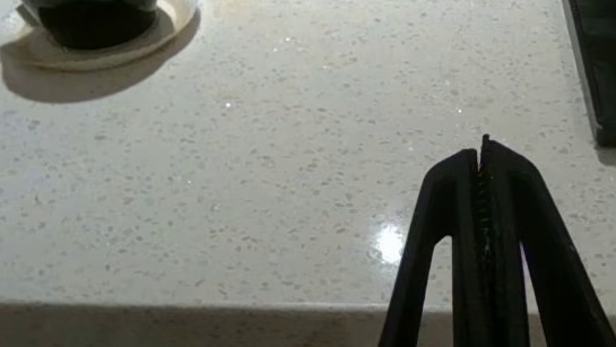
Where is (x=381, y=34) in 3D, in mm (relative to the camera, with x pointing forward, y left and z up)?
(424, -43, 80)

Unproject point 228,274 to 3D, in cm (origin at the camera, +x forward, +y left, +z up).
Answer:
(30.8, 3.2, -4.2)

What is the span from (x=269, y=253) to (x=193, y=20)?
0.200 meters

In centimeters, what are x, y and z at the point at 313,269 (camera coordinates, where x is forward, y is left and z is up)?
(30.4, -0.3, -4.0)

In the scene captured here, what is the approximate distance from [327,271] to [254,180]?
0.068 m

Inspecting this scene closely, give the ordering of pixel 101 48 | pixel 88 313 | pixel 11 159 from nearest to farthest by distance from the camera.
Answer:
pixel 88 313 < pixel 11 159 < pixel 101 48

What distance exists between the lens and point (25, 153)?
384 millimetres

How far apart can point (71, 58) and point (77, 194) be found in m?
0.116

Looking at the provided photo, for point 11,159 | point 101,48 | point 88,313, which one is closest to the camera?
point 88,313

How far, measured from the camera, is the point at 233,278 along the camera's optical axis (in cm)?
30.6

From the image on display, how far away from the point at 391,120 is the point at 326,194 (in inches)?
2.35

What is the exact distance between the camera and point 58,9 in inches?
16.79

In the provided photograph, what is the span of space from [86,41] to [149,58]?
38 millimetres

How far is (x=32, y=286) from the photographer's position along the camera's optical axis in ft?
1.045

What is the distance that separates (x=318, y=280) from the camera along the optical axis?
0.299 meters

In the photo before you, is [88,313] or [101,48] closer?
[88,313]

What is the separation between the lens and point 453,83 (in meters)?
0.383

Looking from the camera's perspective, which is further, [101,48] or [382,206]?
[101,48]

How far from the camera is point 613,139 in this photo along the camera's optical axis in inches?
12.76

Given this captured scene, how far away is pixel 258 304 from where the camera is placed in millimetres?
294

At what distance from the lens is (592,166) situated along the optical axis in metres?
0.322

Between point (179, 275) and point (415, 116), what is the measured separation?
0.457 ft
